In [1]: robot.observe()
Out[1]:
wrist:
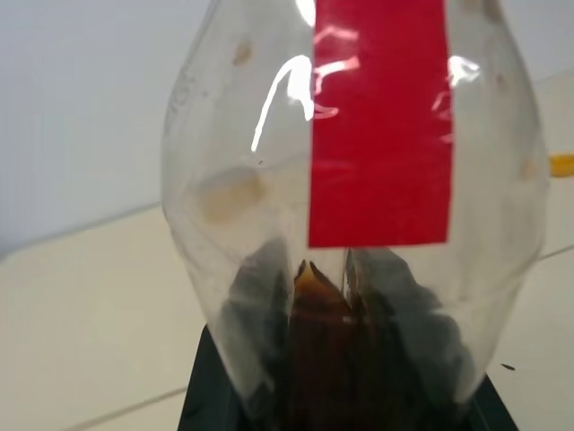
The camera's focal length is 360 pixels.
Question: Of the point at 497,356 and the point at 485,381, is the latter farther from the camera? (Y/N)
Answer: N.

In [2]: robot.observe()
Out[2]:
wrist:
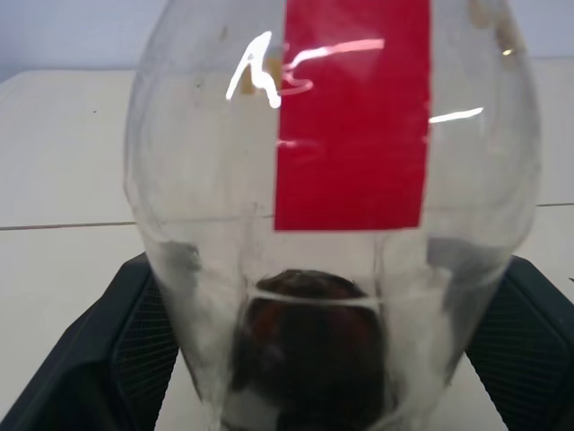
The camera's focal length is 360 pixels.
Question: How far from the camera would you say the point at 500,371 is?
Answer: Relative to the camera, the point at 500,371 sits at a depth of 7 centimeters.

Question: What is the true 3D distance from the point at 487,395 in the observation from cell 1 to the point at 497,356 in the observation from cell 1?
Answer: The distance separating the point at 487,395 in the observation from cell 1 and the point at 497,356 in the observation from cell 1 is roughly 16 centimeters.

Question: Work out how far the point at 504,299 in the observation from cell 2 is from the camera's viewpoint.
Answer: Looking through the camera, the point at 504,299 in the observation from cell 2 is about 7 centimeters away.

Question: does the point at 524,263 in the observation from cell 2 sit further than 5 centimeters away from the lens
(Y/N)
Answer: Y.

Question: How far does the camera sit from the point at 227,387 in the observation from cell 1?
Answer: The z-distance from the camera to the point at 227,387 in the observation from cell 1 is 6 centimeters.

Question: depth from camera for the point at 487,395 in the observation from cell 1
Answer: The range from the camera to the point at 487,395 in the observation from cell 1 is 7 centimeters.

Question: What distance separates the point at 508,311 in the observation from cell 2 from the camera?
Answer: The distance between the lens and the point at 508,311 in the observation from cell 2 is 7 centimeters.

